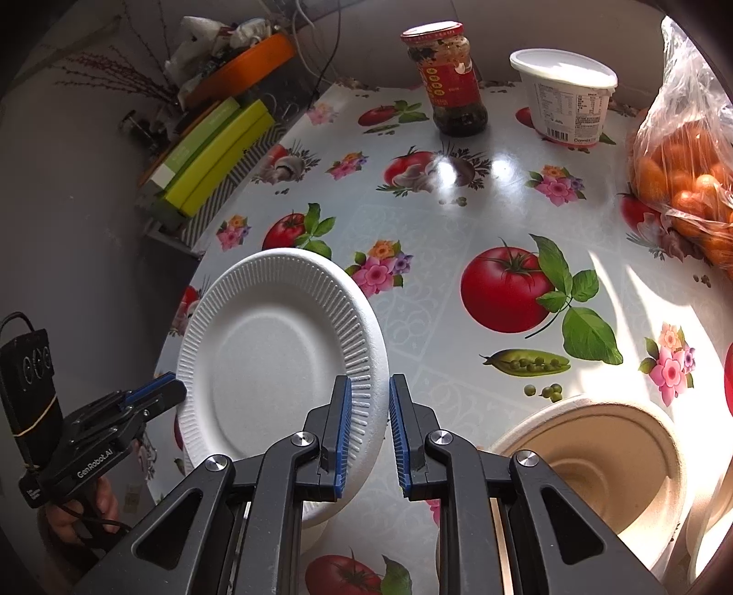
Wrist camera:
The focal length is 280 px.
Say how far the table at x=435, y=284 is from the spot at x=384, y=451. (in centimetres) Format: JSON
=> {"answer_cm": 12.4}
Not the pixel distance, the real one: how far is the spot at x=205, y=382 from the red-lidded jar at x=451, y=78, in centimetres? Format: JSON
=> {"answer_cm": 35.1}
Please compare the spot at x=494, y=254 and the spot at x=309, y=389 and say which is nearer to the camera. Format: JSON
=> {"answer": "spot at x=309, y=389"}
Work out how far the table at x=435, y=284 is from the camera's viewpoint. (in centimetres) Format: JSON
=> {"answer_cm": 20.4}
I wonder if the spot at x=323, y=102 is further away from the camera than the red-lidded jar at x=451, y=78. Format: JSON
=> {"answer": true}
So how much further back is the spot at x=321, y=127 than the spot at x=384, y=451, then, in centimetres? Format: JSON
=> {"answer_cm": 22.2}
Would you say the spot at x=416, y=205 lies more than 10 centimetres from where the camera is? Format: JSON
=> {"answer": true}
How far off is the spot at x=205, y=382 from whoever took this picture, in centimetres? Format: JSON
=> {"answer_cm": 17.6}
